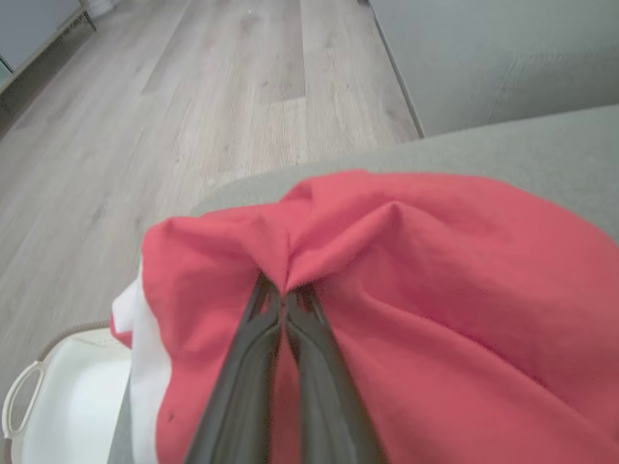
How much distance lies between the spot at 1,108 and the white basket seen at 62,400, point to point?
About 2048 mm
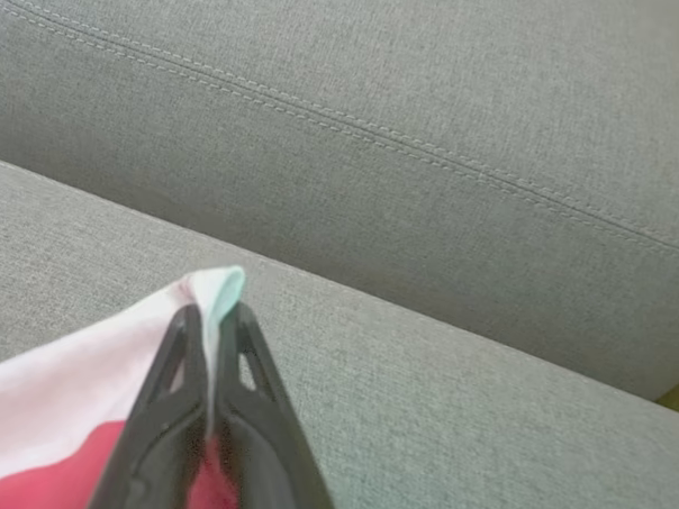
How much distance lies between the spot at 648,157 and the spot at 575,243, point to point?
About 67 mm
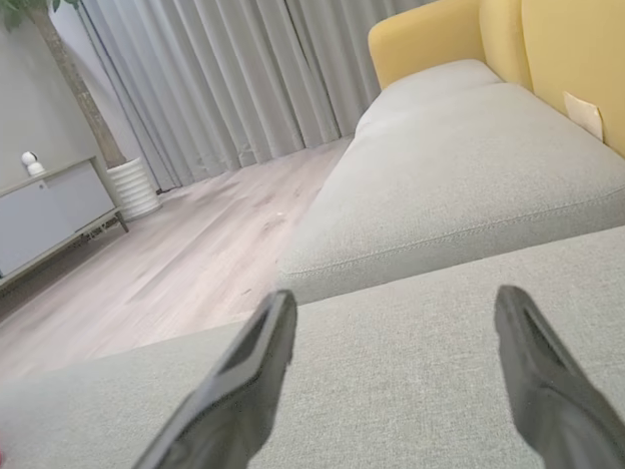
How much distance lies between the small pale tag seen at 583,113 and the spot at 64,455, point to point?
About 976 mm
